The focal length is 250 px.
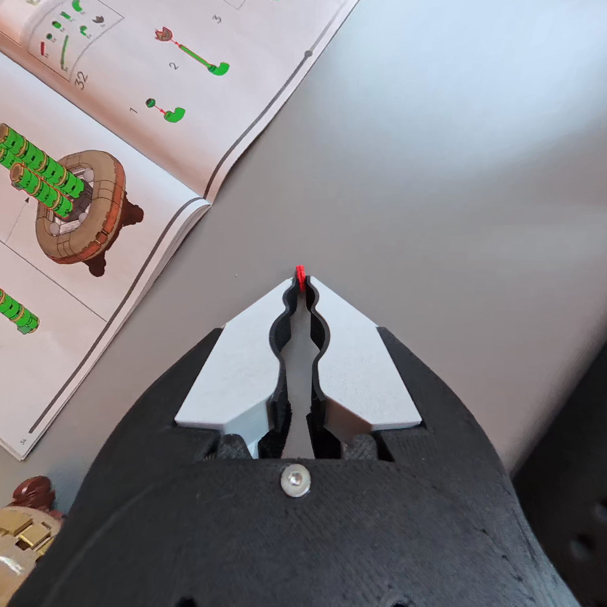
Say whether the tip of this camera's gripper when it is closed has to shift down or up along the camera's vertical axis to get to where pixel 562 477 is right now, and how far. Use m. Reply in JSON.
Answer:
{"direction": "down", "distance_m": 0.105}

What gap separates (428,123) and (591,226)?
0.12 m

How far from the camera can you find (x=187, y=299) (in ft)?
0.52

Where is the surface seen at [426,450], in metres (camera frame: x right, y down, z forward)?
(0.028, 0.034, 0.058)

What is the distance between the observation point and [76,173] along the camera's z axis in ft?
0.50

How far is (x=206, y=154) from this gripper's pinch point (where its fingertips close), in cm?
9.6

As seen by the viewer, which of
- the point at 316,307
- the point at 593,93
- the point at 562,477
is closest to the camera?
the point at 316,307

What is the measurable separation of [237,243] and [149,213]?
0.173ft

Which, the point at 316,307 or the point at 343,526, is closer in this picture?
the point at 343,526

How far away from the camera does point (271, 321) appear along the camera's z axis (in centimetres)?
10.0

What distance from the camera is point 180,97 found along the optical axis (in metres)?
0.16

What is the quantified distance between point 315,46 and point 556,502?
0.29 metres

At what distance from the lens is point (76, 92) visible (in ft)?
0.52

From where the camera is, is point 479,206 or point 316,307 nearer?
point 316,307

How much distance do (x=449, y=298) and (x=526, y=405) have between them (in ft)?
0.25

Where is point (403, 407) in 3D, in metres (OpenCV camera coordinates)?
(0.027, 0.028, 0.068)

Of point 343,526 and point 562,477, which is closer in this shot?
point 343,526

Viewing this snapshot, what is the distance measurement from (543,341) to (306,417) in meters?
0.15

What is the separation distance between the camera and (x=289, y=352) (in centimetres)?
15.5

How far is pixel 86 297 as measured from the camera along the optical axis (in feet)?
0.51

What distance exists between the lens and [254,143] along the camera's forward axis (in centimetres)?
16.0

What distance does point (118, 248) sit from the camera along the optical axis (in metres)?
0.15

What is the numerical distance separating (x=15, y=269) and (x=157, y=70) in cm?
15.2

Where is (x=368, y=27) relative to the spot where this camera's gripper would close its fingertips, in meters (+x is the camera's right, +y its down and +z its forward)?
(0.042, -0.160, 0.008)

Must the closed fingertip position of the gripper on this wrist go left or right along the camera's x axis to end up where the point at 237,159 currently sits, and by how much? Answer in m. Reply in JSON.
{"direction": "left", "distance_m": 0.041}

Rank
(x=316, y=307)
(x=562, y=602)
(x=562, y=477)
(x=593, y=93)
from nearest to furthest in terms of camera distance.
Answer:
(x=562, y=602) < (x=316, y=307) < (x=562, y=477) < (x=593, y=93)

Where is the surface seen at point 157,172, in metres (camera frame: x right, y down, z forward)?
(-0.089, -0.080, 0.156)
